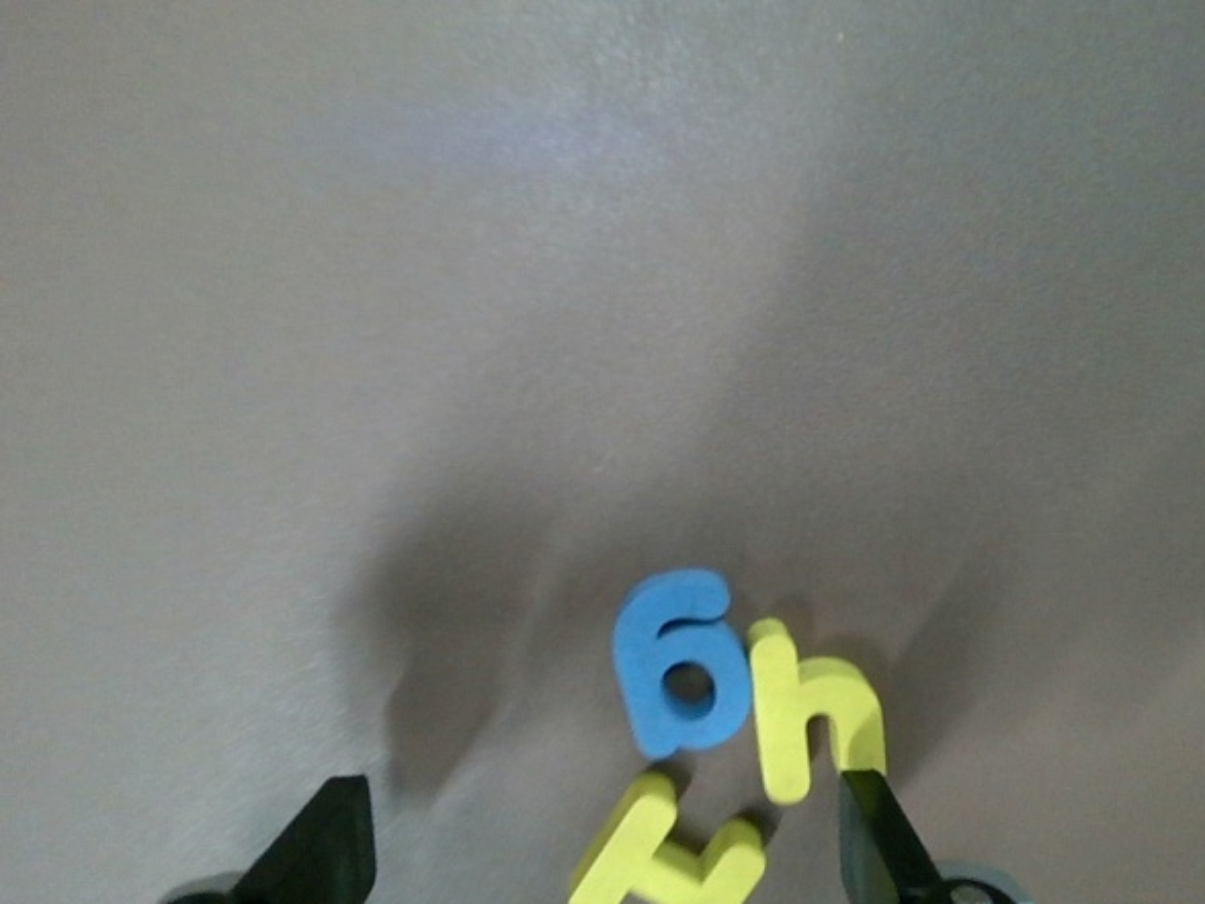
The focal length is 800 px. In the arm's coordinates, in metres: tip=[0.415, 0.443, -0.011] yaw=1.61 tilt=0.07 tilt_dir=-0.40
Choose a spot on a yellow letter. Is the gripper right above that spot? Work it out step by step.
Yellow letter: pixel (630, 859)
Where the gripper would land: (608, 783)
Gap right in the image: about 0.006 m
Gap up in the image: about -0.006 m
Image right, in the arm's axes = (cos(yaw), sin(yaw)) = (cos(1.61), sin(1.61)) = (-0.039, 0.999)
Image up, in the arm's axes = (-sin(yaw), cos(yaw)) = (-0.999, -0.039)
Move = gap right * image right + gap up * image up = 0.006 * (-0.039, 0.999) + (-0.006) * (-0.999, -0.039) = (0.006, 0.006) m
Goal = tip + move = (0.415, 0.443) + (0.006, 0.006) = (0.421, 0.449) m
Length of the move = sqrt(0.006^2 + 0.006^2) = 0.008 m
Lined up (within 0.02 m)? 0.008 < 0.02, so yes
